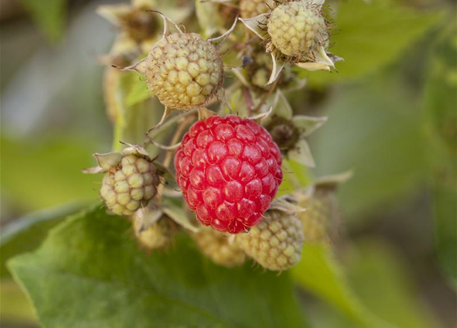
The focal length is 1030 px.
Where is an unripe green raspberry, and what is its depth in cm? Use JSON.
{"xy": [183, 70], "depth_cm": 16.6}
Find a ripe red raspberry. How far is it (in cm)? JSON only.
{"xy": [229, 171], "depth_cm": 16.9}
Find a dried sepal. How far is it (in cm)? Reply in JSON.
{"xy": [104, 162], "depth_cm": 17.6}
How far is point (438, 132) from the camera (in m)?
0.238
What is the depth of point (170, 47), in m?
0.167
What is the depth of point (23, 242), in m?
0.213
